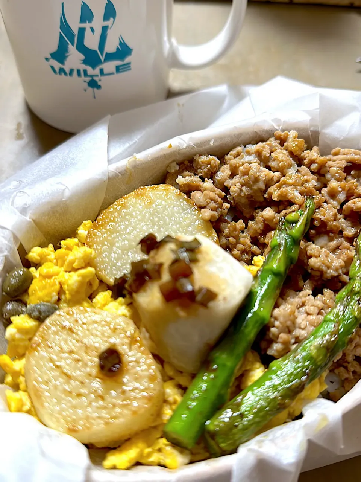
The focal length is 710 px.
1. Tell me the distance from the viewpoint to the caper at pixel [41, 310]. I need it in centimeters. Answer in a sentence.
Looking through the camera, the caper at pixel [41, 310] is about 28.5 centimeters away.
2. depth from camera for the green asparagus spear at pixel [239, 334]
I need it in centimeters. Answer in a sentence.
The camera is separated from the green asparagus spear at pixel [239, 334] by 27.2 centimeters.
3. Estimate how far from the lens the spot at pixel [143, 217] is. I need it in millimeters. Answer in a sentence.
Seen from the camera, the spot at pixel [143, 217] lies at a depth of 311 millimeters.
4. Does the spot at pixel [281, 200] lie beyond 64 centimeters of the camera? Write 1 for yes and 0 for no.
0
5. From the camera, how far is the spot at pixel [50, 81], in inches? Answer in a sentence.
The spot at pixel [50, 81] has a depth from the camera of 13.8 inches.
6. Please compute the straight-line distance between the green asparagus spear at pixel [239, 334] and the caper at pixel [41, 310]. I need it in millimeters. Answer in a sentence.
From the green asparagus spear at pixel [239, 334] to the caper at pixel [41, 310] it is 80 millimeters.
